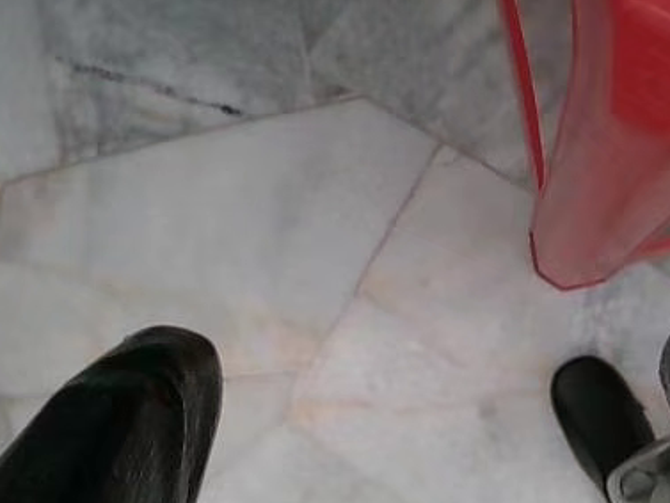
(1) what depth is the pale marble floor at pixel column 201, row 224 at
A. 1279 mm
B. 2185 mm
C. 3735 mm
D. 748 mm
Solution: D
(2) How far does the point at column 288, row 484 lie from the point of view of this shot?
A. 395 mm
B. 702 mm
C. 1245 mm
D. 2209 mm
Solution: B
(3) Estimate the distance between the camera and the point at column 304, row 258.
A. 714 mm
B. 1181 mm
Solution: A
